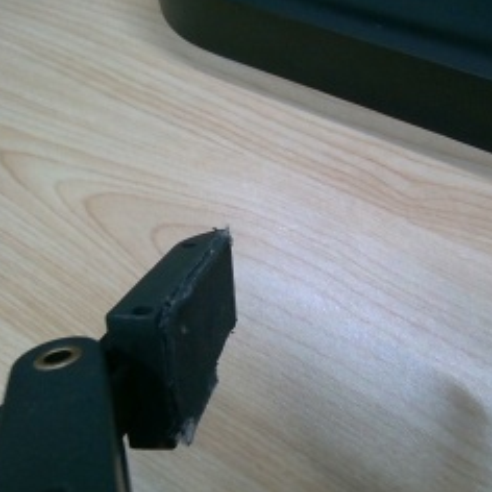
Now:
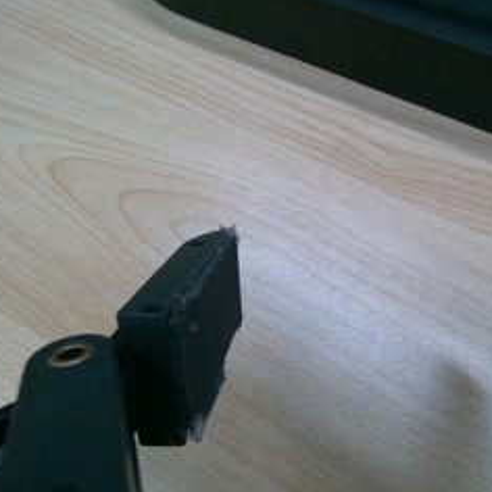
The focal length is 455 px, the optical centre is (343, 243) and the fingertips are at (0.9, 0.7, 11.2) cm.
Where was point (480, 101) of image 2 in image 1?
out of view
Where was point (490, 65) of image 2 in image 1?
out of view
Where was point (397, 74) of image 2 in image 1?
[420, 104]
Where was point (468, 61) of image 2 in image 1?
[490, 92]
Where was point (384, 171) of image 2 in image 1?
[410, 202]
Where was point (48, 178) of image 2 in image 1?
[85, 213]
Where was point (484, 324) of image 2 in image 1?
out of view
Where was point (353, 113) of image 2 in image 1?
[378, 144]
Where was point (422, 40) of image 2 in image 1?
[445, 73]
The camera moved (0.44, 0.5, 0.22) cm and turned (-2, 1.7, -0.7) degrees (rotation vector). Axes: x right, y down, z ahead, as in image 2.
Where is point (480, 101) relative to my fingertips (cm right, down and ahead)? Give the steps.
Match in image 1: out of view, so can't triangulate
Estimated depth ~ 16.3 cm
Right of the camera = (x - centre x) * depth / focal length = (480 - 343) * 16.3 / 455 = 4.9 cm
Down from the camera = (y - centre y) * depth / focal length = (101 - 243) * 16.3 / 455 = -5.1 cm
Offset = (right, down, depth) - fingertips = (4.9, -5.1, 16.3) - (0.9, 0.7, 11.2) = (4.0, -5.8, 5.1) cm
Between the fingers? no
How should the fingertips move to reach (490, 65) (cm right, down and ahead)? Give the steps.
Match in image 1: out of view, so can't triangulate
Estimated depth ~ 15.1 cm
Right of the camera = (x - centre x) * depth / focal length = (490 - 343) * 15.1 / 455 = 4.9 cm
Down from the camera = (y - centre y) * depth / focal length = (65 - 243) * 15.1 / 455 = -5.9 cm
Offset = (right, down, depth) - fingertips = (4.9, -5.9, 15.1) - (0.9, 0.7, 11.2) = (4.0, -6.6, 3.9) cm
Between the fingers? no
